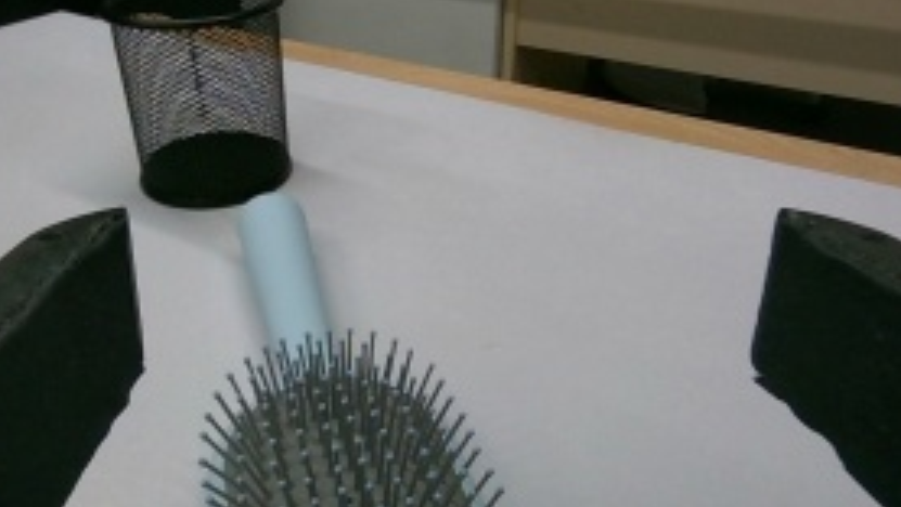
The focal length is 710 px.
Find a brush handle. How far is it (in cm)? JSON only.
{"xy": [274, 238], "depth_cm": 28.1}
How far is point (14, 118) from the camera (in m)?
0.471
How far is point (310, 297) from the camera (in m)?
0.259
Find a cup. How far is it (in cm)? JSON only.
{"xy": [193, 24], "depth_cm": 31.1}
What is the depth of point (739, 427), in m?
0.228
